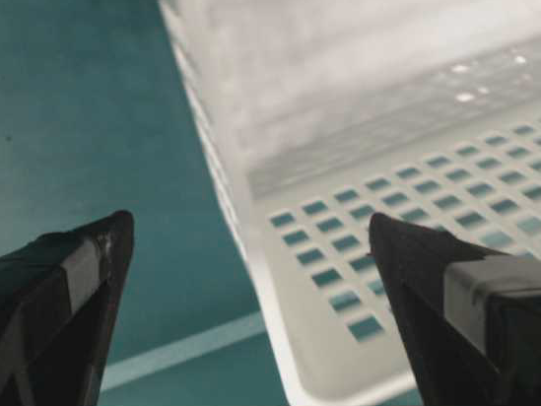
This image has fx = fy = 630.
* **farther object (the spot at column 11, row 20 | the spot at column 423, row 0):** The spot at column 423, row 0
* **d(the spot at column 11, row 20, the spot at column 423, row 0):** 7 inches
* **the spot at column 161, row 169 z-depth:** 11 inches
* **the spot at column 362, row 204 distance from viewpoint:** 11 inches
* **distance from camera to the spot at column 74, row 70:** 10 inches
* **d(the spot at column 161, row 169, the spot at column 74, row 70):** 2 inches
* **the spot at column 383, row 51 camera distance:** 12 inches
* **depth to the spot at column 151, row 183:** 11 inches
